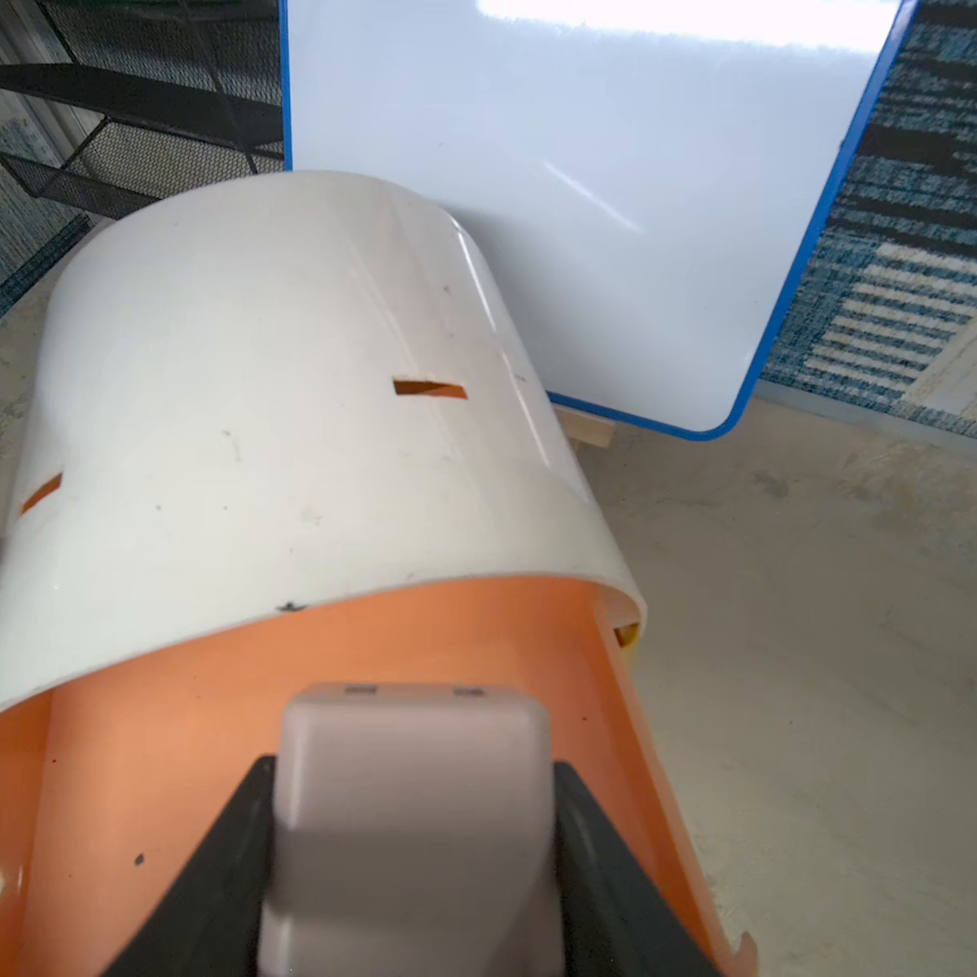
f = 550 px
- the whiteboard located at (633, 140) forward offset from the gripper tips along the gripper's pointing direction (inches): 9.9
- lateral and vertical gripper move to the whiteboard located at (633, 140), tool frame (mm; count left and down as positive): -105, -109
